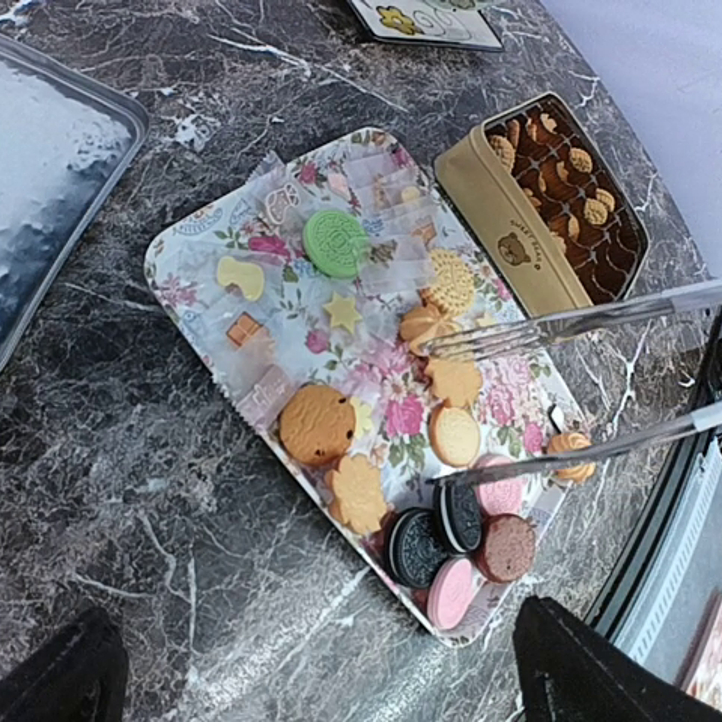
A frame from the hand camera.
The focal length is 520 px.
Is the claw currently positioned left of the green cookie seen at (334, 236)?
Yes.
Determine whether the floral tray seen at (369, 361) lies to the left or right of the gripper fingers in image coordinates.
right
State whether the fingertips appear to the right or left of the pink cookie seen at (452, 593) in the image.
left
